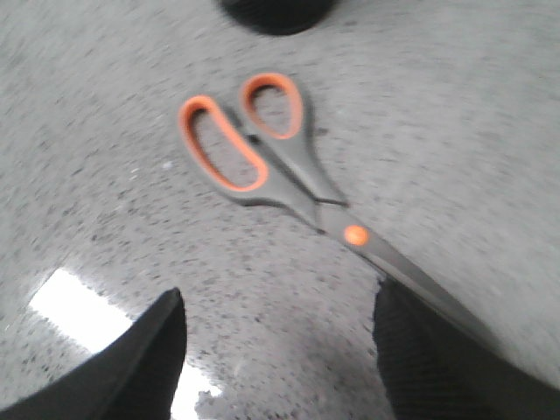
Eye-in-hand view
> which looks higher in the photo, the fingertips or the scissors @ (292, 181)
The scissors @ (292, 181).
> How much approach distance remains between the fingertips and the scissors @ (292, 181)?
11.6 centimetres forward.
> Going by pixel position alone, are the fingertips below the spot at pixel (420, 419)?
No.
